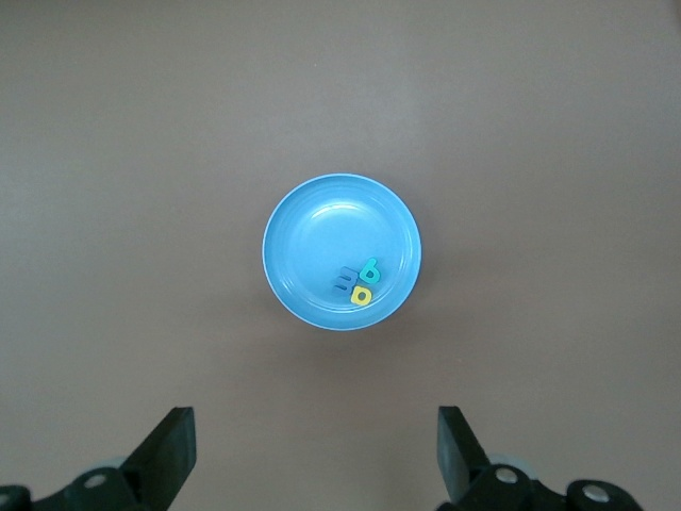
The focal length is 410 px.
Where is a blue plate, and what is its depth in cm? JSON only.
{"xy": [338, 224], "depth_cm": 52.7}
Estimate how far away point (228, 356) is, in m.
0.564
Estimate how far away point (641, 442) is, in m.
0.568
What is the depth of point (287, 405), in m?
0.574
